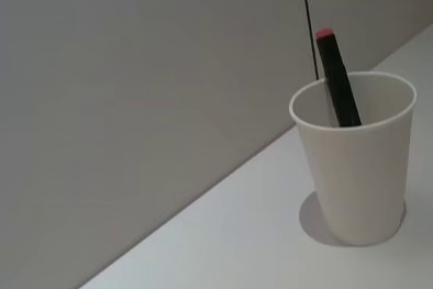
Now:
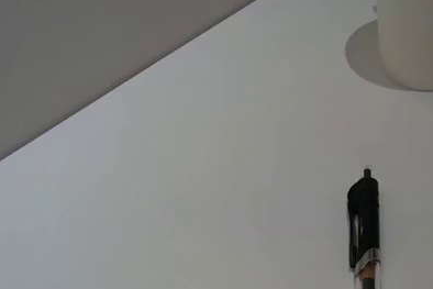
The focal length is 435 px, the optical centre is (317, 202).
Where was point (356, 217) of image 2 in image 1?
out of view
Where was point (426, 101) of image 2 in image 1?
[363, 255]
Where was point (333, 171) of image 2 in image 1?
out of view
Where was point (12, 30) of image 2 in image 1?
[31, 233]
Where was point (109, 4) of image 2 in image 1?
[107, 200]
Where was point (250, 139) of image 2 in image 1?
out of view
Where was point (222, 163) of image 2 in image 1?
out of view
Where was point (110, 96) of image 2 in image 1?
[106, 271]
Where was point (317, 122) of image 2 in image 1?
[275, 282]
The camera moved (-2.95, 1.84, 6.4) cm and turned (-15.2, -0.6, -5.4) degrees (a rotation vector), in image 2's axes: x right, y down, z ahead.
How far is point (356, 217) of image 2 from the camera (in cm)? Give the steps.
Match in image 1: out of view, so can't triangulate
Estimated depth ≈ 21.2 cm
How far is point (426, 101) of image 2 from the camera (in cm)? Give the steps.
Match in image 1: (363, 255)
Lens distortion: small
Without the rotation = (363, 255) rotated by (15.2, 0.6, 5.4) degrees = (368, 143)
Parallax in x = 368 − 426 = -58 px
Pixels from centre = 368 − 317 = 51 px
Depth = (focal length × move right − pixels from centre × move ahead) ÷ parallax = (435 × (-2.95) − 51 × 6.4) ÷ (-58) = (-1283.25 − 326.4) ÷ (-58) = -1609.65 ÷ (-58) = 27.8 cm
